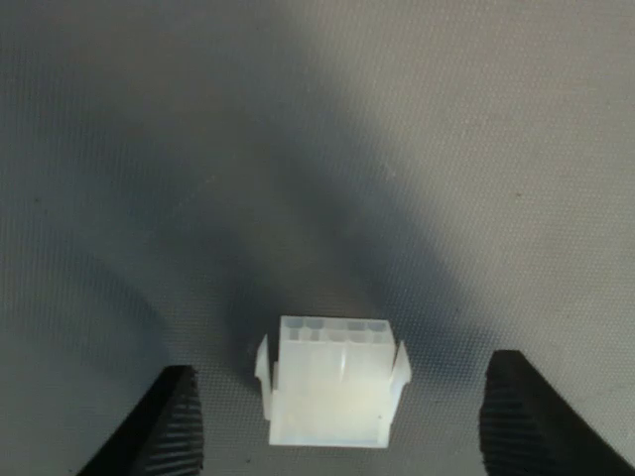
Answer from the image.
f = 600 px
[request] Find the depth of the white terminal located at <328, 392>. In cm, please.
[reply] 12.0 cm from the camera.
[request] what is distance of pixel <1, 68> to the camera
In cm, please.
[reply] About 10.6 cm.
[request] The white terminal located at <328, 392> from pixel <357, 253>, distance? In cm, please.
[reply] About 2.8 cm, straight-line.
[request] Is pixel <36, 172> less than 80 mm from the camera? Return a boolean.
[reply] false
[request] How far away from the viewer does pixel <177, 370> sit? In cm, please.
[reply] Depth: 11.4 cm.
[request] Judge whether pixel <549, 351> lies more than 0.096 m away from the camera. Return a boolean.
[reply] true
